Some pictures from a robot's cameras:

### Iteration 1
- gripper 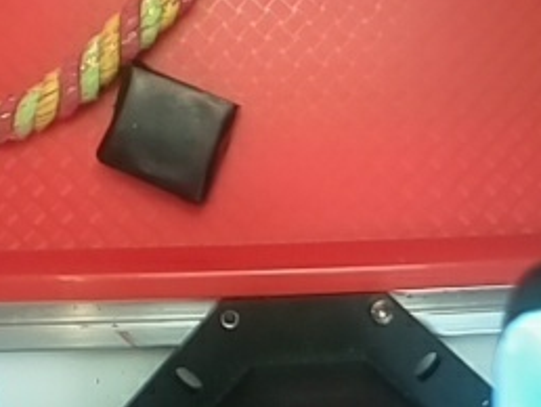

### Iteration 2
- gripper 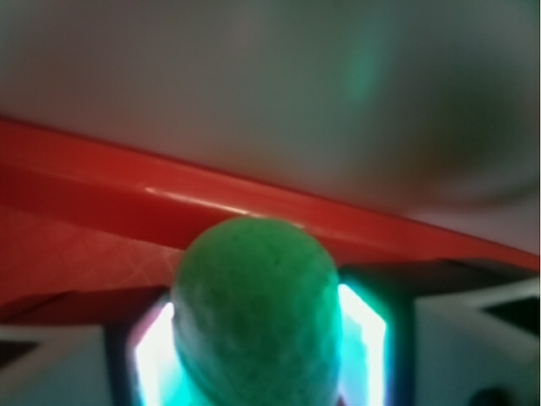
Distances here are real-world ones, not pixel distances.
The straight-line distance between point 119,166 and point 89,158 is 0.8 centimetres.
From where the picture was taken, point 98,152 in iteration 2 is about 6.7 centimetres away.
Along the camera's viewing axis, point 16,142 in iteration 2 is 6.4 centimetres out.
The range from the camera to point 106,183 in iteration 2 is 6.5 centimetres.
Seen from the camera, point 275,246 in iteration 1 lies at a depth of 28.8 centimetres.
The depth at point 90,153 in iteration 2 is 6.6 centimetres.
